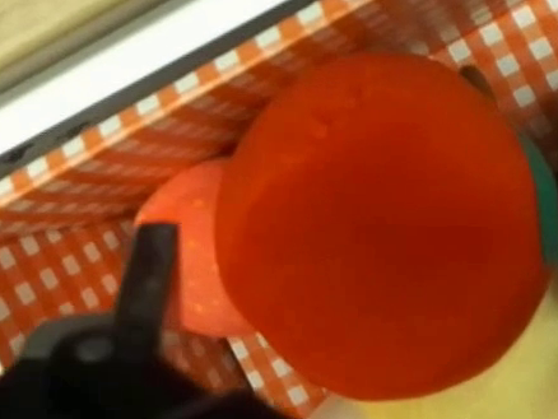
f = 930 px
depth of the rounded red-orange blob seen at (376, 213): 20.0 cm.
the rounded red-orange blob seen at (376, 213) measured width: 7.2 cm.
